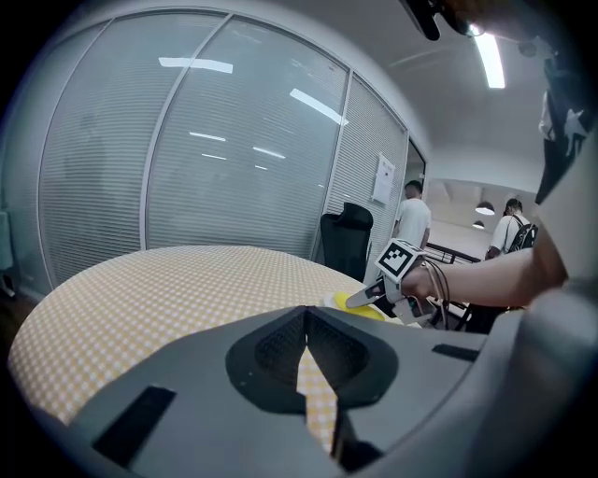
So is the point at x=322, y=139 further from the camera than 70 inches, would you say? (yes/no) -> No.
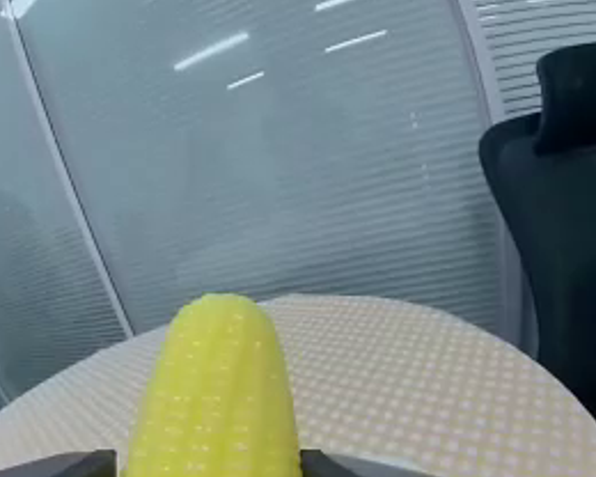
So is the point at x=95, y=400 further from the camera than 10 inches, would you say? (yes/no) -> Yes.
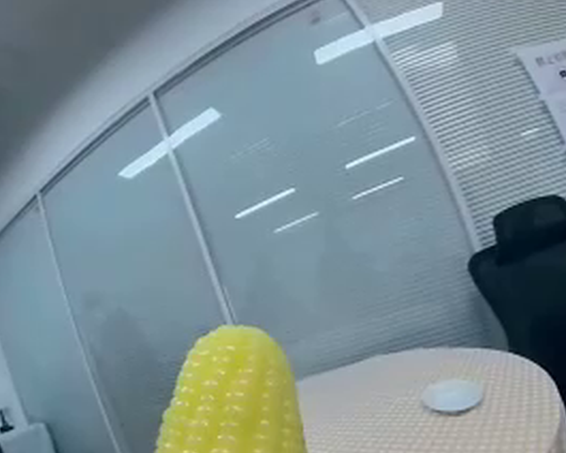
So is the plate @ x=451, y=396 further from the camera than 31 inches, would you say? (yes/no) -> No.
